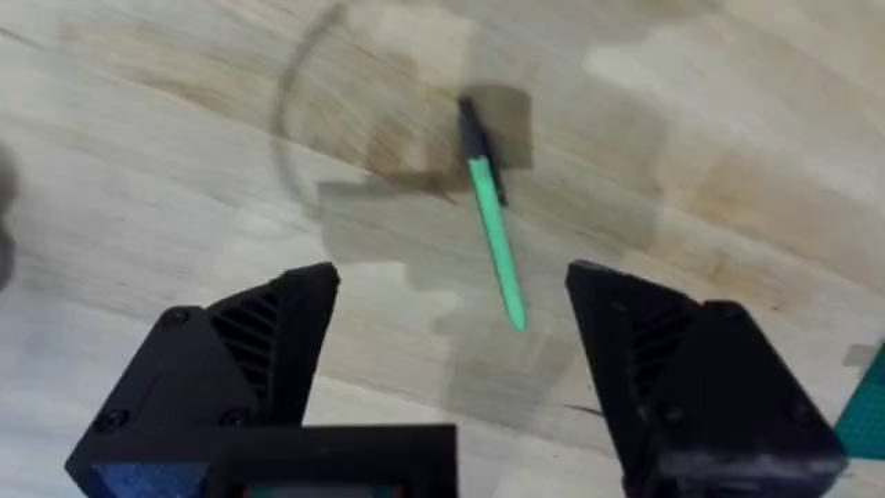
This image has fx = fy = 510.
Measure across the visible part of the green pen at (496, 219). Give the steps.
Real span ≈ 14.0 cm
Endpoints: (463, 98), (525, 325)
Apparent span = √((525 − 463)² + (325 − 98)²) = 235 px
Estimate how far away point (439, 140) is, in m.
0.271
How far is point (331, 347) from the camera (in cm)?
31.5
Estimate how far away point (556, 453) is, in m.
0.361
